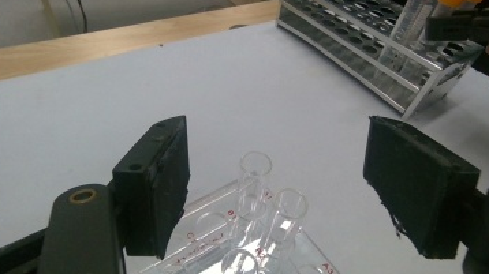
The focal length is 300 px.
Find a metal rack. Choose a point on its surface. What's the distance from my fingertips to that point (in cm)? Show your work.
Where the fingertips would meet: pixel (273, 137), depth ≈ 11.2 cm
Metal rack: pixel (357, 36), depth ≈ 37.9 cm
Ahead = object depth − fingertip depth = 37.9 − 11.2 = 26.7 cm
Right of the fingertips ≈ 13.1 cm
Down from the fingertips ≈ -12.6 cm
Total distance = √(ahead² + right² + down²) = √(26.7² + 13.1² + (-12.6)²) = 32.3 cm
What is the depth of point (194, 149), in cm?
27.5
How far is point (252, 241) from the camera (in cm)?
14.9
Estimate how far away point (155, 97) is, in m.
0.32
